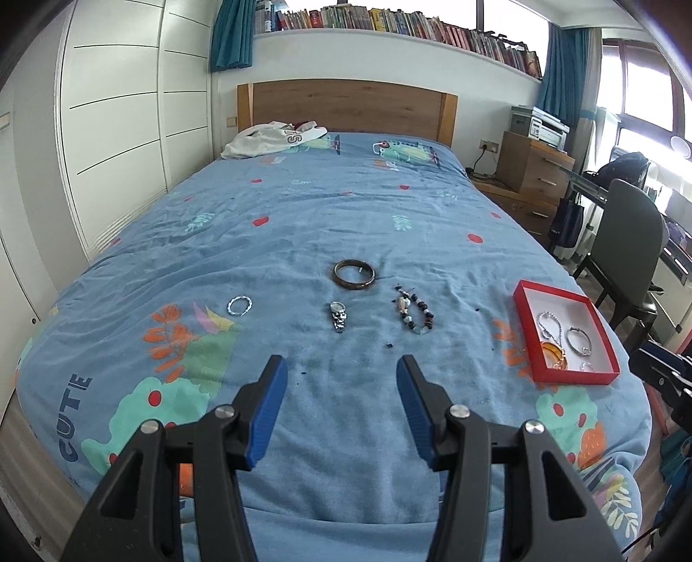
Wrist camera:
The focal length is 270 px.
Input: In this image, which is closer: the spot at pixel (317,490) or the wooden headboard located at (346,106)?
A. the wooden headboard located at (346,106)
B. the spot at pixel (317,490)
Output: B. the spot at pixel (317,490)
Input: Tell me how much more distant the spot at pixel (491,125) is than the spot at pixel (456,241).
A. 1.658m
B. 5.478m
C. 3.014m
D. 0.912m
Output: D. 0.912m
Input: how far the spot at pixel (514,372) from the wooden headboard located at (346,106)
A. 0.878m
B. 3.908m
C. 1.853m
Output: C. 1.853m
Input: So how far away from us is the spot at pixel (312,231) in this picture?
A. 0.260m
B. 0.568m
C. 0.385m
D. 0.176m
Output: B. 0.568m
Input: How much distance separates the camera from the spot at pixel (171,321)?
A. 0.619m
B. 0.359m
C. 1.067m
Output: B. 0.359m
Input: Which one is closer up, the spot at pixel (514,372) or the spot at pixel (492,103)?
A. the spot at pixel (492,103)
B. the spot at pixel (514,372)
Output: B. the spot at pixel (514,372)
